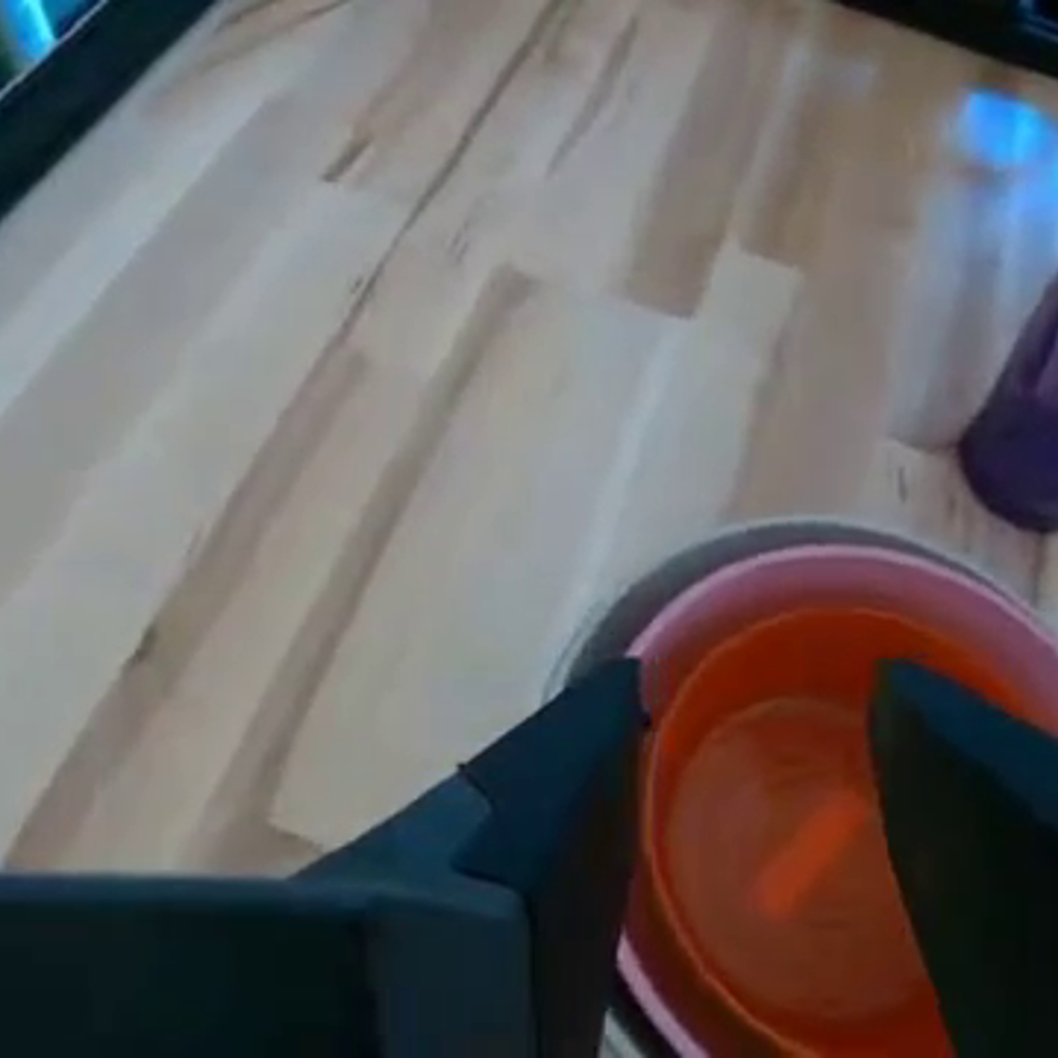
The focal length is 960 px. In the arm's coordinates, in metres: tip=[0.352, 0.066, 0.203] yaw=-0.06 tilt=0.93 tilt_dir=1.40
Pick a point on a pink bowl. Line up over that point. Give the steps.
Pink bowl: at (818, 574)
Where the gripper would land: (624, 937)
Gap right in the image ≈ 0.053 m
Gap up in the image ≈ 0.097 m
Image right, in the arm's axes = (cos(yaw), sin(yaw)) = (cos(-0.06), sin(-0.06)) = (0.998, -0.060)
Image up, in the arm's axes = (-sin(yaw), cos(yaw)) = (0.060, 0.998)
Move = gap right × image right + gap up × image up = 0.053 × (0.998, -0.060) + 0.097 × (0.060, 0.998) = (0.059, 0.094) m
Target = tip + move = (0.352, 0.066) + (0.059, 0.094) = (0.411, 0.160) m
Distance to move = √(0.059² + 0.094²) = 0.111 m
Lined up before moving (within 0.02 m)? 0.111 ≥ 0.02, so no
